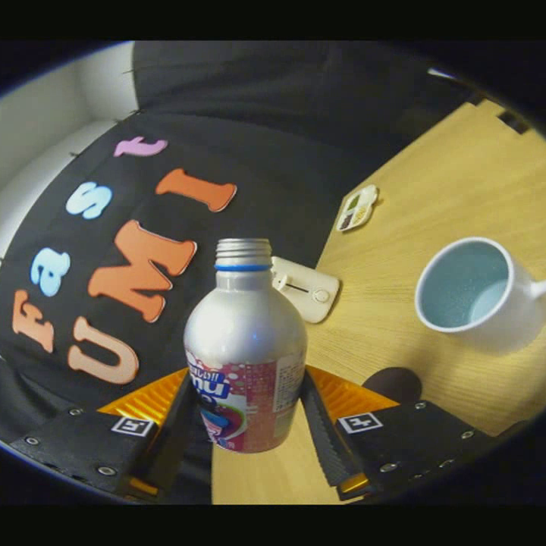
Edge to edge, how wide is the silver metal bottle, in centimeters? Answer in JSON. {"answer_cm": 5.7}
Next: the silver metal bottle or the dark round coaster, which is closer to the camera? Answer in JSON. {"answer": "silver metal bottle"}
Length of the straight line joining the silver metal bottle at (243, 341) and the dark round coaster at (393, 383), in centimeters? Answer in JSON. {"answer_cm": 22.1}
